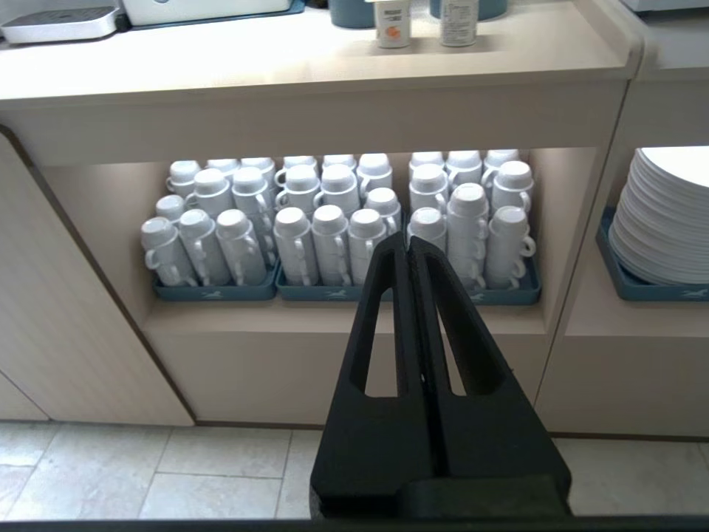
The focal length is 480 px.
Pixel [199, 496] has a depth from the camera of 113.7 cm.
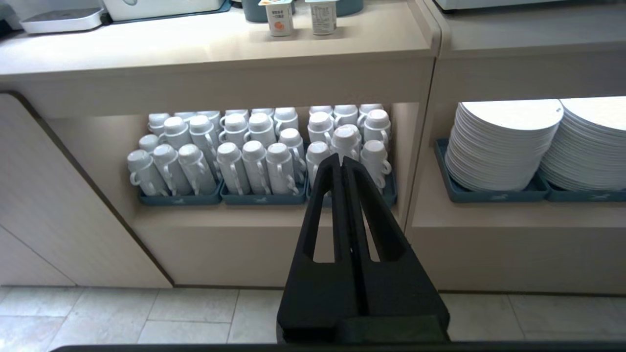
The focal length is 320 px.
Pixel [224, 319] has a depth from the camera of 114.0 cm.
